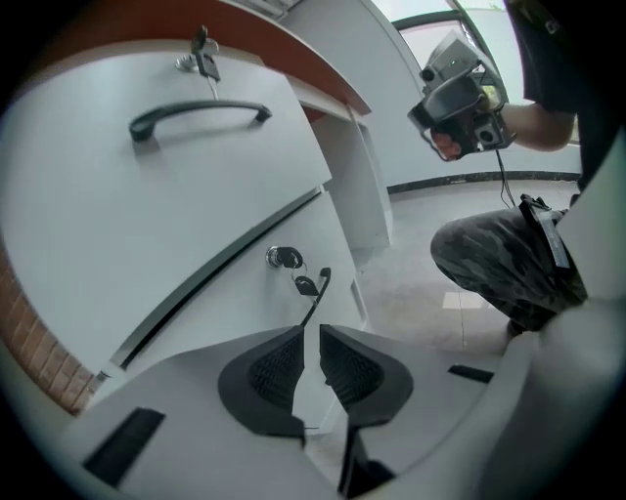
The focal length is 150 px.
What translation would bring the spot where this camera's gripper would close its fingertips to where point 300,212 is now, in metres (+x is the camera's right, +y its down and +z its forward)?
(-0.023, -0.105, 0.079)

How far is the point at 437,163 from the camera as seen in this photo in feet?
3.564

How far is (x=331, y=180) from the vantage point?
0.723 metres

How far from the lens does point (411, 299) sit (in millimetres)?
453

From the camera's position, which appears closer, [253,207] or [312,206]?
[253,207]

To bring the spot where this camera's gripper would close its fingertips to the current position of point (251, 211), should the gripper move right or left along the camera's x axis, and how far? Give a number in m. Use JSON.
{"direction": "left", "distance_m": 0.055}

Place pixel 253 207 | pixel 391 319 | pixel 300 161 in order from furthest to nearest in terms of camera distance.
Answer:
pixel 391 319
pixel 300 161
pixel 253 207

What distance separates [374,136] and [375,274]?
151.5cm

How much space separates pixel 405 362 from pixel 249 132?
0.620 ft

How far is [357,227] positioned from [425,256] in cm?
38.9

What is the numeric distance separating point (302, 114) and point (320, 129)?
1.811 feet

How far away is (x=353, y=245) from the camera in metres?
0.906

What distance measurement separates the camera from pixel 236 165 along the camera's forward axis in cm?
9.5

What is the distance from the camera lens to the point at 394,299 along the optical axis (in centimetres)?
48.7

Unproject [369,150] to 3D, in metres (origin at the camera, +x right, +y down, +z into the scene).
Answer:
(0.351, -0.627, 0.778)

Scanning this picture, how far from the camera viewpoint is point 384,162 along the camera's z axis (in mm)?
1374

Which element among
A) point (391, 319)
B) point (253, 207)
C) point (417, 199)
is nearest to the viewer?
point (253, 207)

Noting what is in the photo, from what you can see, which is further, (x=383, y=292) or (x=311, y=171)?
(x=383, y=292)

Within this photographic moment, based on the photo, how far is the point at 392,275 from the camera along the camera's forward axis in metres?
0.581

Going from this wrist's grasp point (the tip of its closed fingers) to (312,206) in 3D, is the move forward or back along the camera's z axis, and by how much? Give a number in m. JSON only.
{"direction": "forward", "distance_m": 0.101}

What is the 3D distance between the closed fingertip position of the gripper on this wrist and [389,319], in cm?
44.2

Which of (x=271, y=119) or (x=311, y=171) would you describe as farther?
(x=311, y=171)

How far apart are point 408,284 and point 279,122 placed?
62.0 centimetres

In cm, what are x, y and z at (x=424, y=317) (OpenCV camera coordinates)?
(35.4, 20.8, 37.7)

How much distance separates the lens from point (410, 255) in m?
0.633

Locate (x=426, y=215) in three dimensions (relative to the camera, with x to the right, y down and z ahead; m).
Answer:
(0.793, -0.254, 0.862)

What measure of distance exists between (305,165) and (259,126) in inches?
2.81
